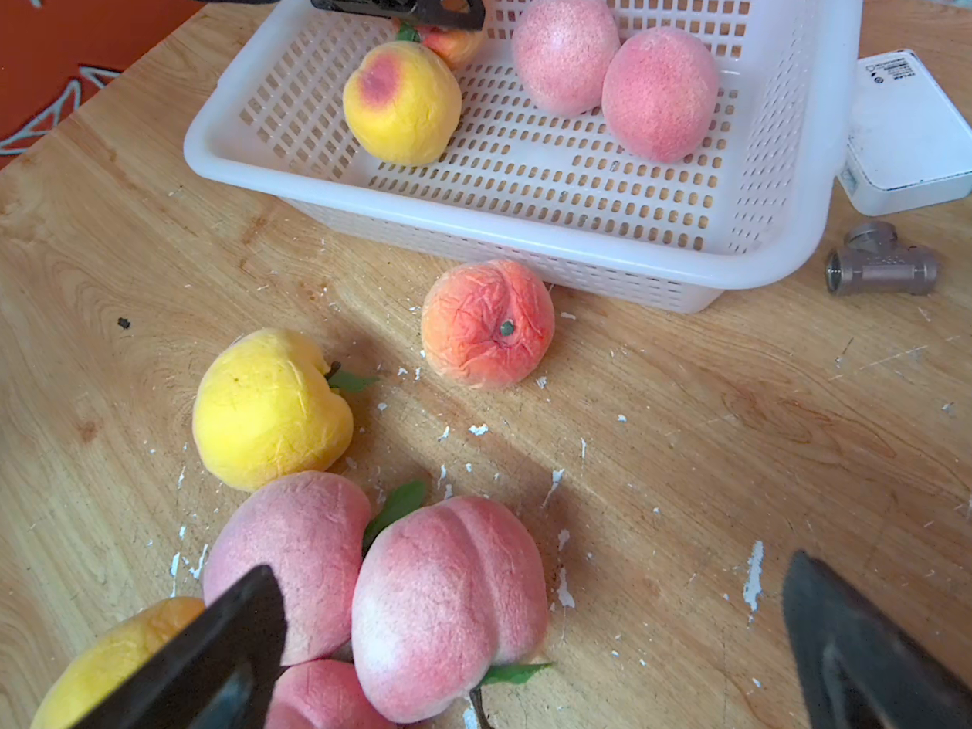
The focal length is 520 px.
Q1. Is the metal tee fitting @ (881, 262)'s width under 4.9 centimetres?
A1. Yes

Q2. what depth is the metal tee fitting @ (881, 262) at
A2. 28.0 centimetres, roughly.

